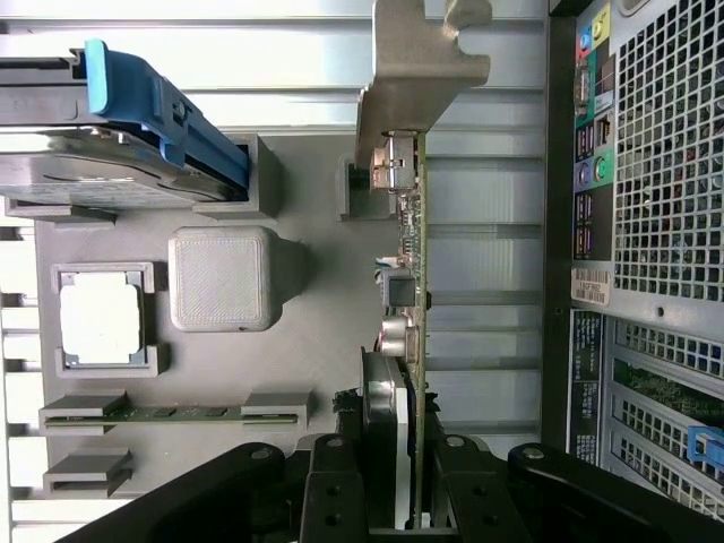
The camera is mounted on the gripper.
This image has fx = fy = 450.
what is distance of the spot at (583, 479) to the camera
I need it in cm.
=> 9.2 cm
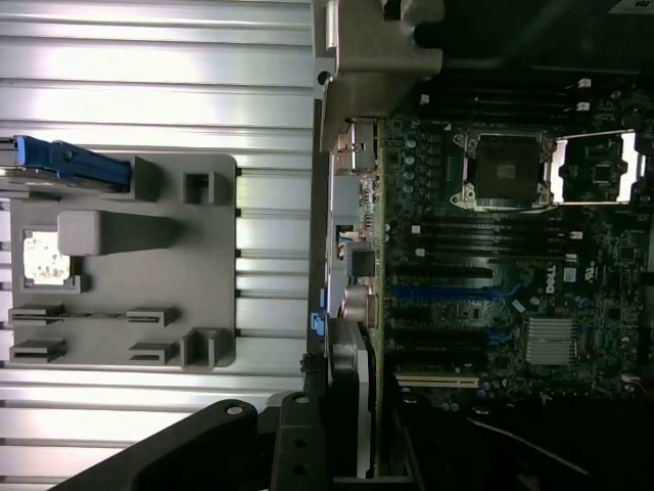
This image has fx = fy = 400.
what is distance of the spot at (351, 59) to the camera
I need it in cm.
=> 9.4 cm
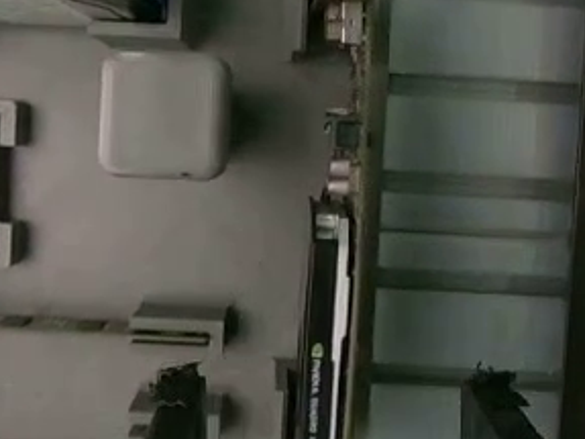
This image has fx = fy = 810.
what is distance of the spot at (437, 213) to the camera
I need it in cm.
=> 32.9 cm
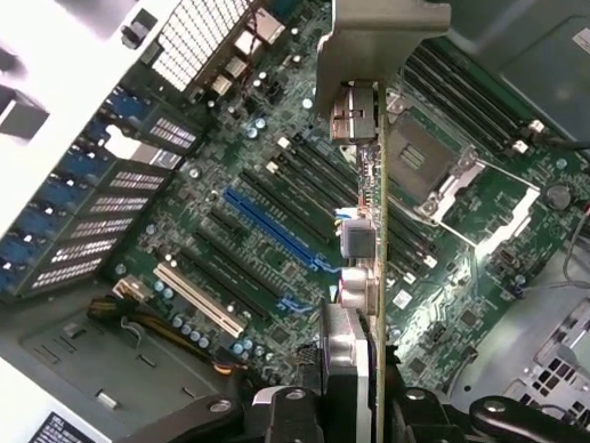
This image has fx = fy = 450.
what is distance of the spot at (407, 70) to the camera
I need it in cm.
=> 35.7 cm
